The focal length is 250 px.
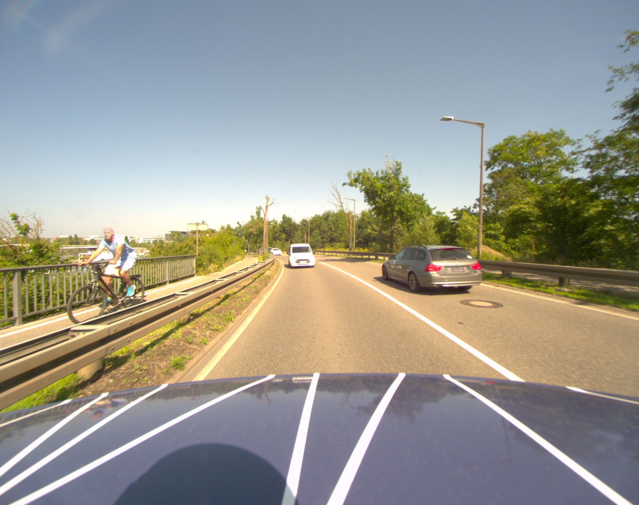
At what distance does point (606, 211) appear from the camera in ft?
34.5

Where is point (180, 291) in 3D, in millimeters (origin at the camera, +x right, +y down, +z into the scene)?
(-4824, 1328, 8766)

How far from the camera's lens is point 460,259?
19.3 ft

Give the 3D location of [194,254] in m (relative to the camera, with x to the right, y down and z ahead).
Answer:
(-6.46, 0.12, 12.96)

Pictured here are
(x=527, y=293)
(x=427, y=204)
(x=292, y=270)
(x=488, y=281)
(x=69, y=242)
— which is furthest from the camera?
(x=427, y=204)

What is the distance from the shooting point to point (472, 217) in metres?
26.4

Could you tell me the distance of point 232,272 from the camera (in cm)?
1538

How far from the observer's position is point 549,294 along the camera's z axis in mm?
6720

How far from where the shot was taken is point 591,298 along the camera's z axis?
616cm

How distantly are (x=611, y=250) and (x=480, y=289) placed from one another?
316 inches

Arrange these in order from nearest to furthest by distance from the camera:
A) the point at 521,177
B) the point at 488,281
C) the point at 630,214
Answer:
the point at 488,281 → the point at 630,214 → the point at 521,177

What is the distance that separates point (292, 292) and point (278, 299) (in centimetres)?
119

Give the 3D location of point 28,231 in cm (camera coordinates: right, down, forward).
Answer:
(-1125, -82, 962)

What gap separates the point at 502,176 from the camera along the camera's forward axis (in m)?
23.9

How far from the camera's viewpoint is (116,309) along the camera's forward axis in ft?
16.8

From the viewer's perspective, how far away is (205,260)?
521 inches

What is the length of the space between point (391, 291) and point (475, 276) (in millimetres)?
3299

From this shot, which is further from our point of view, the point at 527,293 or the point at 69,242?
the point at 69,242

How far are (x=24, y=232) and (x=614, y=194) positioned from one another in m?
21.5

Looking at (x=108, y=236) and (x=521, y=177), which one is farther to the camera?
(x=521, y=177)

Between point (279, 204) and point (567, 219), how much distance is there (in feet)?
53.5

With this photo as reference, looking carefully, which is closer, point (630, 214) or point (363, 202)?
point (630, 214)

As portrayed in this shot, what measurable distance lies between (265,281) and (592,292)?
35.3 feet
